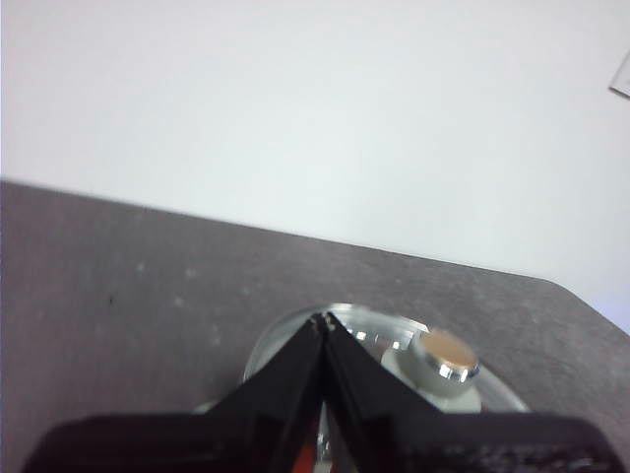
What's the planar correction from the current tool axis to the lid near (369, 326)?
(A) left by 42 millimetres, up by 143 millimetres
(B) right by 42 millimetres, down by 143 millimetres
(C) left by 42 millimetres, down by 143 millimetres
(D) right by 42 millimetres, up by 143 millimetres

(B) right by 42 millimetres, down by 143 millimetres

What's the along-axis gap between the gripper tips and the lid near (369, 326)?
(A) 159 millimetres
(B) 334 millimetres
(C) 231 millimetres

(C) 231 millimetres

